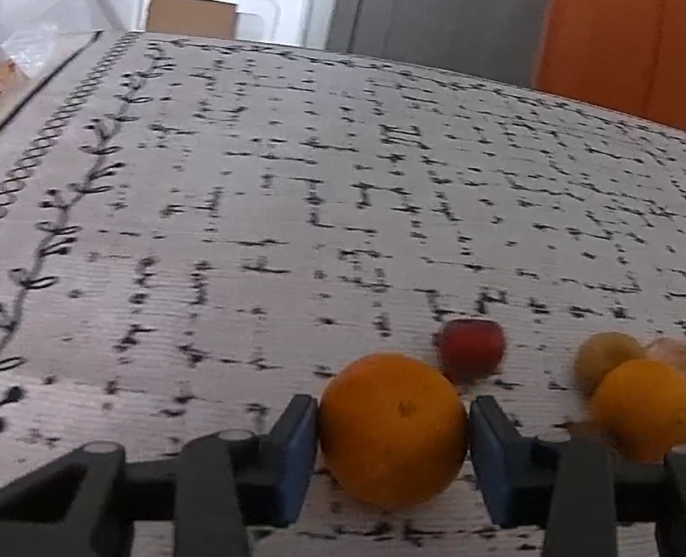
Q: What distance is there between the patterned tablecloth at 321,175 and pixel 215,381 in mm?
A: Approximately 144 mm
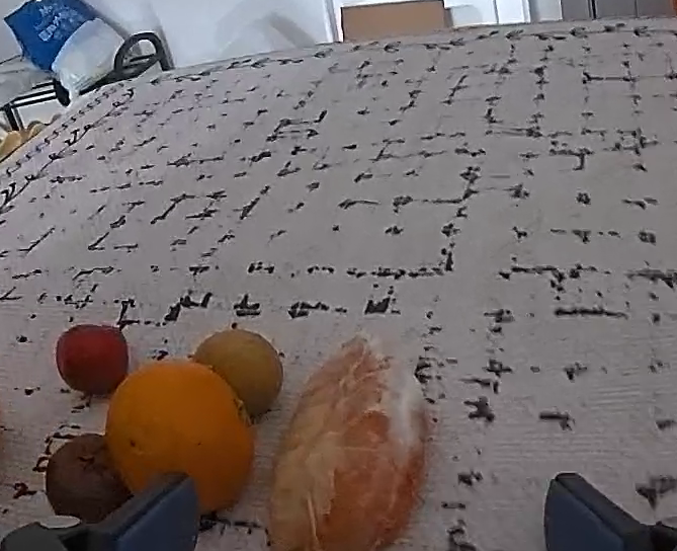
Q: What distance is there between the small red fruit at 91,359 and pixel 390,14 in mm?
A: Approximately 1560 mm
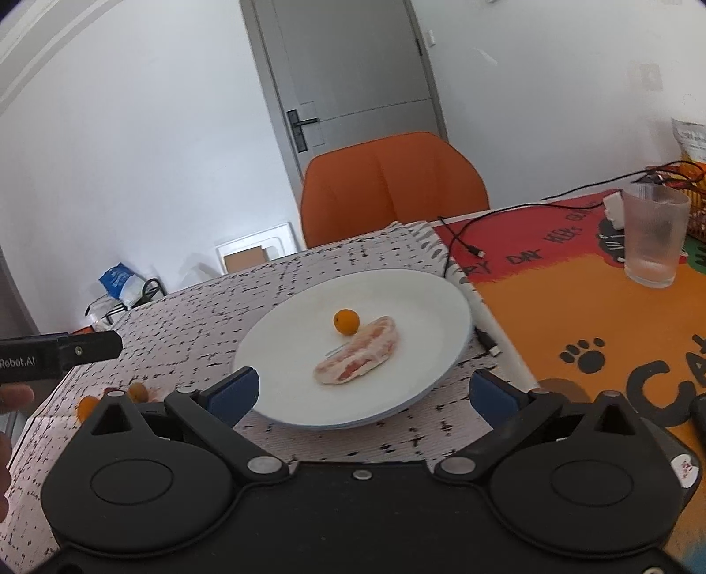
Q: What distance is there between the small round orange fruit at 345,321 and the white plate at 446,305 in mm?
A: Approximately 95 mm
